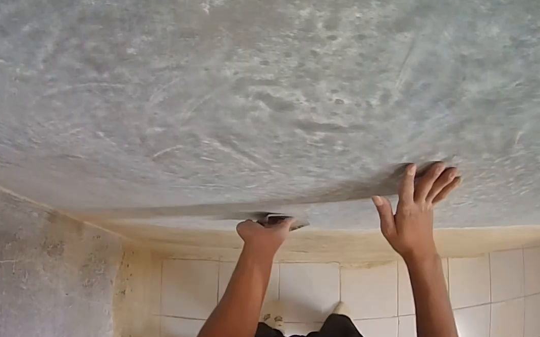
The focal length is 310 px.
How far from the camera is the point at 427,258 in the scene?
392mm

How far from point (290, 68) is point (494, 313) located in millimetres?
1925

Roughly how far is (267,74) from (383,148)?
16.0 centimetres

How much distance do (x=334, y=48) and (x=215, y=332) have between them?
1.407ft

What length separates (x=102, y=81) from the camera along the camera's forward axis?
0.693 feet

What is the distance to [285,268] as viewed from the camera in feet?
4.899

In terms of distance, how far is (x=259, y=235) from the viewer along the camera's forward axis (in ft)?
1.787

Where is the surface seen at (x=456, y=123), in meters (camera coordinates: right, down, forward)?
(0.165, -0.043, 0.242)

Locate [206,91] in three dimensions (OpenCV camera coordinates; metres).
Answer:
(-0.048, -0.059, 0.229)

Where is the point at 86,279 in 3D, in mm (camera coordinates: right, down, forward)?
(-663, 386, 939)

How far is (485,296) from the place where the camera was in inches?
54.29

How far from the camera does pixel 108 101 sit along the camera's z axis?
24.0cm

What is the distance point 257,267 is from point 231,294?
6.5 cm

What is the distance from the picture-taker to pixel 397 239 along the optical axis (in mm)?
403

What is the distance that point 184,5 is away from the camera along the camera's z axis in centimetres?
14.9

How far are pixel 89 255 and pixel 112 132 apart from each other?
2.909ft

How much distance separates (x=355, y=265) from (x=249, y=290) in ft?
3.797

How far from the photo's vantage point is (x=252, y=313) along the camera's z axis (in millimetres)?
465
